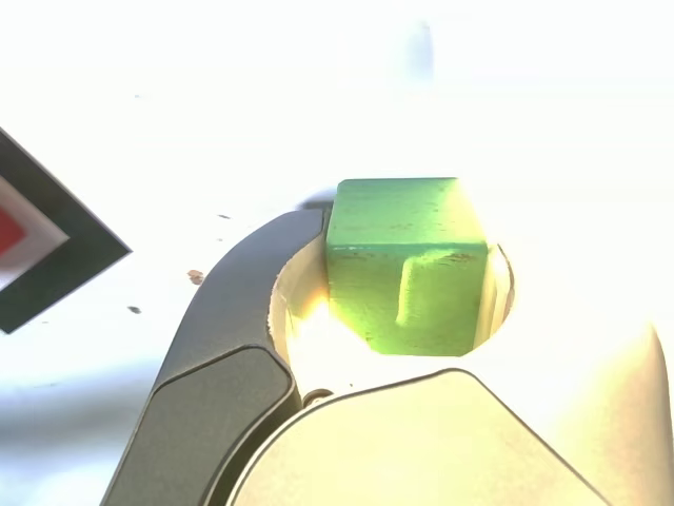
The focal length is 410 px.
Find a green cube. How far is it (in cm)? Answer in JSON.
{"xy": [405, 250], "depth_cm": 9.7}
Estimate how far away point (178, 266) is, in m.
0.163
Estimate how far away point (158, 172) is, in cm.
14.0
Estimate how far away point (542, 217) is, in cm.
13.2
